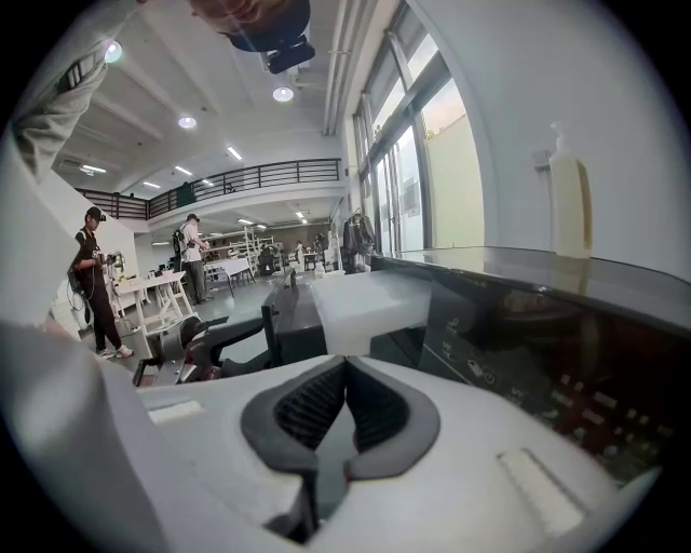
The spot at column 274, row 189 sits 4.3 metres from the camera.
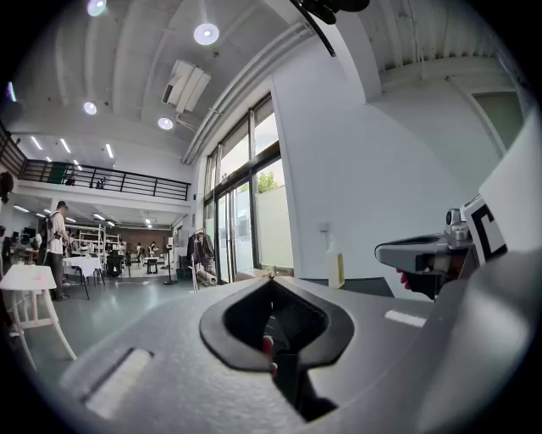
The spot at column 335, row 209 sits 1.1 metres from the camera.
